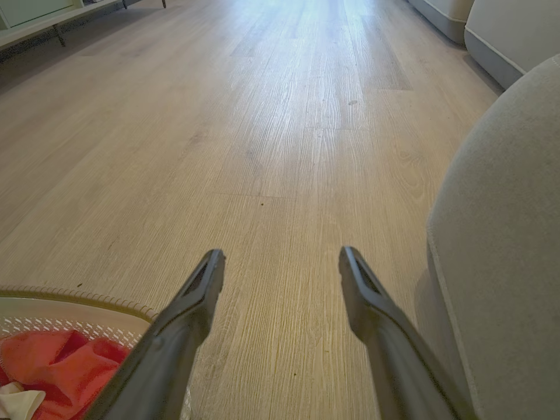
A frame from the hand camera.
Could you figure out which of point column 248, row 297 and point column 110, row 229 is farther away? point column 110, row 229
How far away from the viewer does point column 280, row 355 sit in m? 0.382
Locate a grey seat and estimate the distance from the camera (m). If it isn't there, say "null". column 548, row 221, 0.189m
